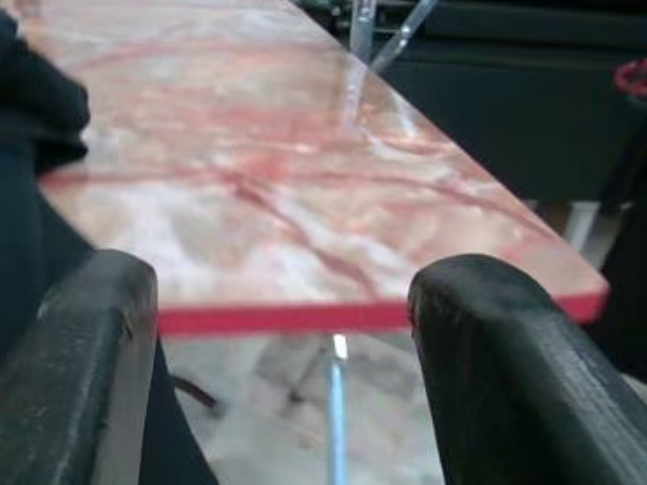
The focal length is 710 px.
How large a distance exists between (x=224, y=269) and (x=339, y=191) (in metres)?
0.12

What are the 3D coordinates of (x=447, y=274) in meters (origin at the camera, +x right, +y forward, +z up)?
(0.016, 0.097, -0.004)

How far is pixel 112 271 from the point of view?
8.6 centimetres

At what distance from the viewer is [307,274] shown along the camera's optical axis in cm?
35.7

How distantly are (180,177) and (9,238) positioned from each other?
141 mm

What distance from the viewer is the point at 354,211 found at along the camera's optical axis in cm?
42.3

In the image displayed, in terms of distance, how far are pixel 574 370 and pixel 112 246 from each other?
318mm

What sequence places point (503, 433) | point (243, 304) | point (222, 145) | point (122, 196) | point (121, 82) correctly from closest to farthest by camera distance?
point (503, 433) < point (243, 304) < point (122, 196) < point (222, 145) < point (121, 82)

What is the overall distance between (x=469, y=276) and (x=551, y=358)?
22 mm

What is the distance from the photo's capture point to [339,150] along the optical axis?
50.6cm

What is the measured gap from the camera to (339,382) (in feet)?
3.22

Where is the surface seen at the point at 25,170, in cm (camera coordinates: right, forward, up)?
(-15.8, 36.0, 3.8)

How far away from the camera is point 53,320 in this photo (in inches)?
2.81

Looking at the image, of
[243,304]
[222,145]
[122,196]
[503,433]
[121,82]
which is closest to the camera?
[503,433]

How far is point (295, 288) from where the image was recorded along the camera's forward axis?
0.34 m

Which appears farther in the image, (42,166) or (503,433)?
(42,166)

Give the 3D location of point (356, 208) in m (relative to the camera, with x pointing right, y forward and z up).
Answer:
(0.019, 0.429, 0.020)

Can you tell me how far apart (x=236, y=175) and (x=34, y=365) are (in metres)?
0.39

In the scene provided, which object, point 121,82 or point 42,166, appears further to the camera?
point 121,82

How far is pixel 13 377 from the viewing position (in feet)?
0.21

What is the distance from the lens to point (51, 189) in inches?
15.99

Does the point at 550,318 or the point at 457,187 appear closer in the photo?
the point at 550,318
